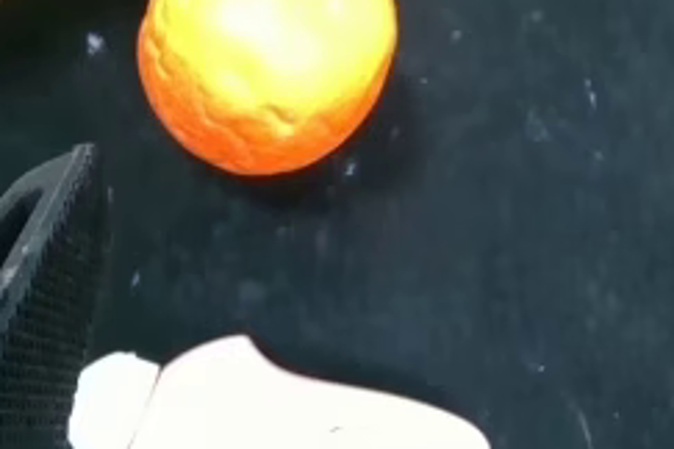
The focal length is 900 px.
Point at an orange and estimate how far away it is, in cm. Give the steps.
Position in the image: (267, 26)
Edges: (152, 3), (383, 80)
Apparent size = √((383 − 152)² + (80 − 3)²) = 243 px
Real size ≈ 6.5 cm
Depth = focal length × real size / apparent size = 900 × 6.5 / 243 = 24.1 cm
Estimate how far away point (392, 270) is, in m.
0.289
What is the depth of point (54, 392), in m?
0.101
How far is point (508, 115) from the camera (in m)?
0.322
